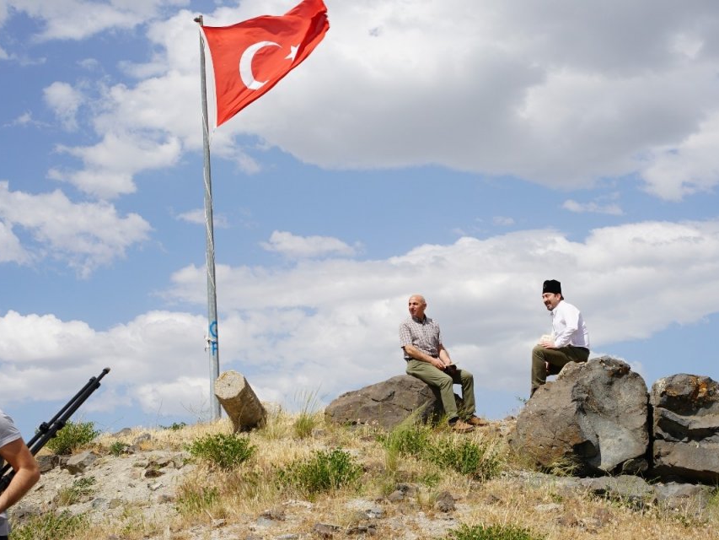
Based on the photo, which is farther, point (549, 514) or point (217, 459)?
point (217, 459)

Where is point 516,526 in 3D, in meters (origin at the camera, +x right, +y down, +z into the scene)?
(1.59, 2.59, 9.52)

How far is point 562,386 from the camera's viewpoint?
13.2 metres

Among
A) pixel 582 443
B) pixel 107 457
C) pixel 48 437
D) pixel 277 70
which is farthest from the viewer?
pixel 277 70

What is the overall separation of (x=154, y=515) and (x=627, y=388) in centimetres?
672

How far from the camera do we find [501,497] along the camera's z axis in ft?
36.9

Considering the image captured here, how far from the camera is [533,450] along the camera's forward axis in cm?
1303

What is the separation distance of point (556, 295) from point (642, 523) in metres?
4.20

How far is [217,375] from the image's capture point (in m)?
16.9

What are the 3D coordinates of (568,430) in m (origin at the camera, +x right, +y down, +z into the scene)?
(2.85, 2.19, 12.81)

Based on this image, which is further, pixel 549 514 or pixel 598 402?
pixel 598 402

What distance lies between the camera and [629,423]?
13.2 metres

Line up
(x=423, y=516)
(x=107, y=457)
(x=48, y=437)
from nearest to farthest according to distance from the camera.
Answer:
(x=48, y=437) < (x=423, y=516) < (x=107, y=457)

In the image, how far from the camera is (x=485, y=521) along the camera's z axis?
9757mm

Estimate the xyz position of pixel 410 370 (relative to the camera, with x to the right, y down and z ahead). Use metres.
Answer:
(0.82, 1.63, 15.22)

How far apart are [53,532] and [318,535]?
4.19m

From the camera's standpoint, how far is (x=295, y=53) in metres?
18.2

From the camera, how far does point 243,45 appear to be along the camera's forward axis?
18.4 meters

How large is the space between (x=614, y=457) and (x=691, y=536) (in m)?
2.37

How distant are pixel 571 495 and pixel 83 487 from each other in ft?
23.2

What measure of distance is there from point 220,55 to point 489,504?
11.0 metres

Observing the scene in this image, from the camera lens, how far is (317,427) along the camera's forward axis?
15377 millimetres

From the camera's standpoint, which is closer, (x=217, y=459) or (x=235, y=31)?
(x=217, y=459)
